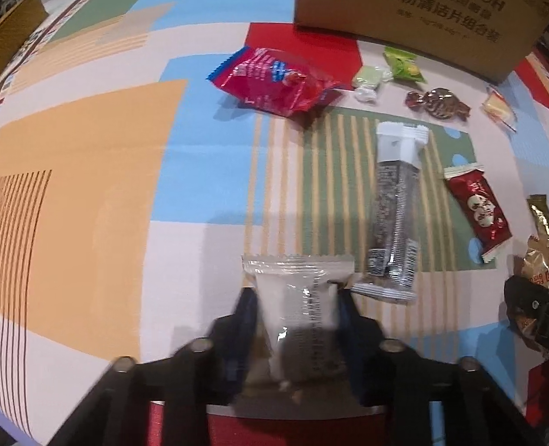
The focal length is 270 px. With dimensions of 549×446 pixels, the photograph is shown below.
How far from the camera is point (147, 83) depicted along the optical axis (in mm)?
170

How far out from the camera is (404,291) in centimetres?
11.5

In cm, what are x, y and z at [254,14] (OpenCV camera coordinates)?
(-2.3, -19.9, 19.9)

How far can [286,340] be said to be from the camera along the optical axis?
97 mm

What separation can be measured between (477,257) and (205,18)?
1.002 feet

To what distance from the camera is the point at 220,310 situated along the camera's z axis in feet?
0.408

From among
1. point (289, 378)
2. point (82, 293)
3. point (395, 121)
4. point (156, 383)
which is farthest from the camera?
point (395, 121)

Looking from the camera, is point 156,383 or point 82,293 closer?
point 156,383

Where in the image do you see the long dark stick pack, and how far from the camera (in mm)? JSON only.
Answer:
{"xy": [397, 216], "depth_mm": 124}

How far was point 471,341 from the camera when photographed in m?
0.116

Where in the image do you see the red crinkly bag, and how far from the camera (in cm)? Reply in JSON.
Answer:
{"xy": [275, 81], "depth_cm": 13.5}

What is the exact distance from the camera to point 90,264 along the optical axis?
0.425 feet

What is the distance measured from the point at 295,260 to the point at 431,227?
0.285 ft

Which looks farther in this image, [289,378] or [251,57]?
[251,57]

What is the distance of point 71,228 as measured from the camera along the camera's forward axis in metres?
0.136

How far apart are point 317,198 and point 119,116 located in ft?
0.502

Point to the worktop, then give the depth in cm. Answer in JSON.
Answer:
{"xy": [82, 177], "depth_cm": 14.6}

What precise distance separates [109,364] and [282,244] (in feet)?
0.396

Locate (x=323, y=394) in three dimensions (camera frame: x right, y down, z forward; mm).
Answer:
(23, 84, 110)

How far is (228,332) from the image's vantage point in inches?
3.38

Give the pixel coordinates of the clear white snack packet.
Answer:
(297, 303)
